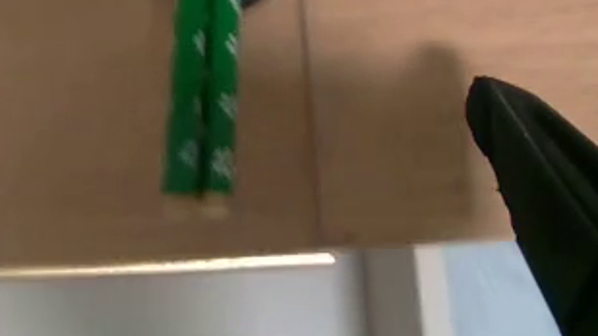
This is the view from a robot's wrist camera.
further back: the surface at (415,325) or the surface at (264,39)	the surface at (415,325)
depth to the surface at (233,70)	14.2 centimetres
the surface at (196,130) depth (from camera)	14.2 centimetres
